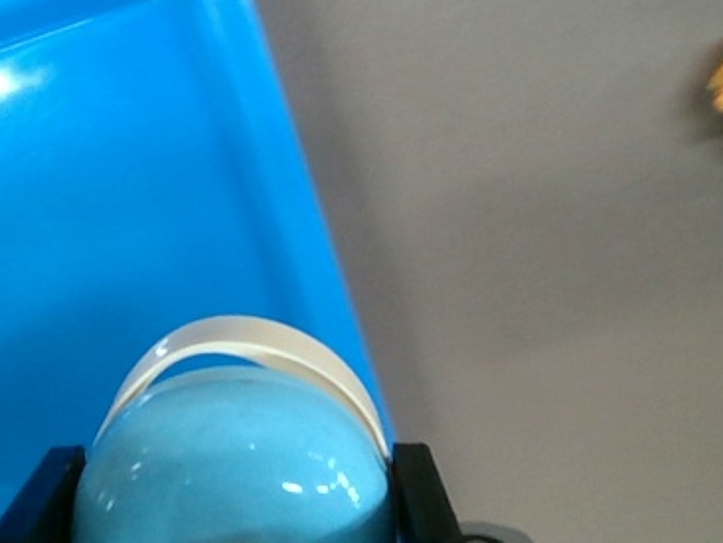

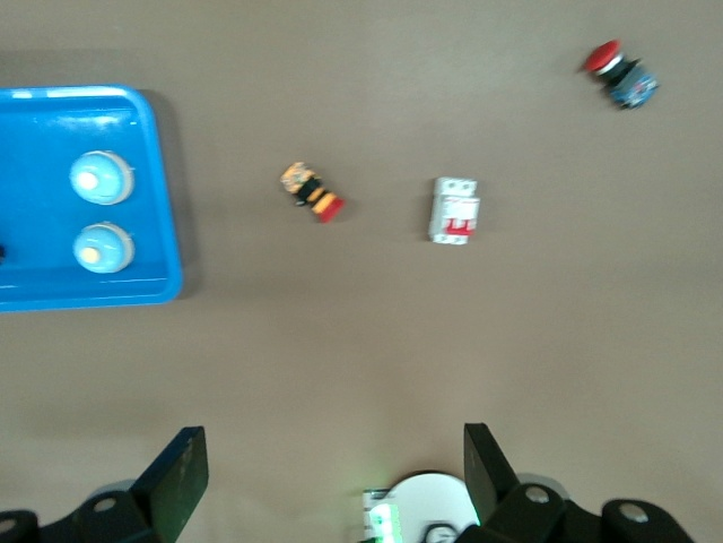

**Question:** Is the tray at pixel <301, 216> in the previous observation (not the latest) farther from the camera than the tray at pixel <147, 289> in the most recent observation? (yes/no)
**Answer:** no

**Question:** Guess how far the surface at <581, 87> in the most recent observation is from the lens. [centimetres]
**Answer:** roughly 51.9 cm

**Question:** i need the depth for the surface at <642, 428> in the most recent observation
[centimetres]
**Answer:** roughly 67.6 cm

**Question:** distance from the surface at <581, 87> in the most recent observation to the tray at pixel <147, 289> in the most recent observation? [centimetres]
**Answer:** roughly 59.8 cm

